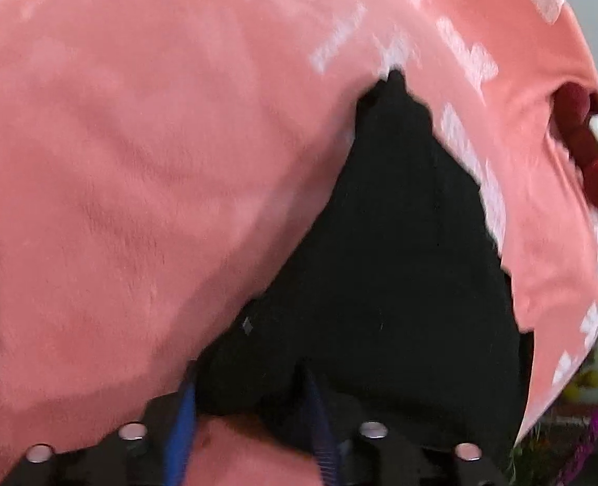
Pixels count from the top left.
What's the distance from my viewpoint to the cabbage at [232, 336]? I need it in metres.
not found
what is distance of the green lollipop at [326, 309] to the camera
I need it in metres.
can't see any green lollipop
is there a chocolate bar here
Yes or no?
no
